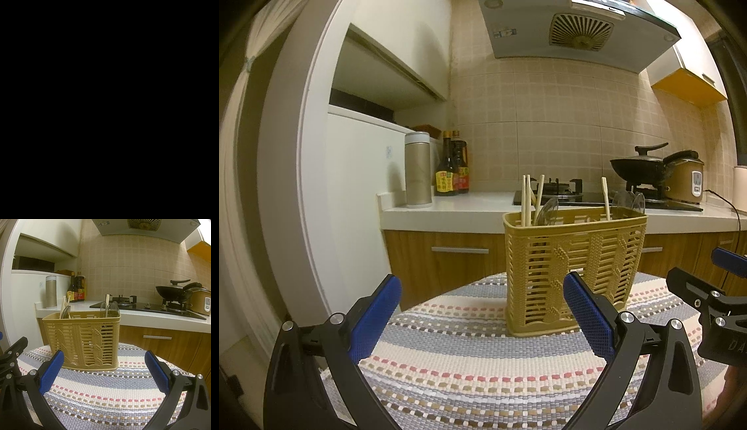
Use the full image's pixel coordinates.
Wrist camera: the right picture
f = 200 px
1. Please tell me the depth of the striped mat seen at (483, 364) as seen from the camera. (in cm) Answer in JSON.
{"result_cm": 19}
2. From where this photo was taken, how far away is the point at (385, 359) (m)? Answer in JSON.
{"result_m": 0.18}
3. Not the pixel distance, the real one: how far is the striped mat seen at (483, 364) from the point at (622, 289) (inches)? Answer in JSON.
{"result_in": 8}
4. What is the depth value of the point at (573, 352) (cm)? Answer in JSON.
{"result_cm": 18}
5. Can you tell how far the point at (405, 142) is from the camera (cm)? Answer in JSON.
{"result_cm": 49}
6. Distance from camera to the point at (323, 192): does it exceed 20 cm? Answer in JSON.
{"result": true}
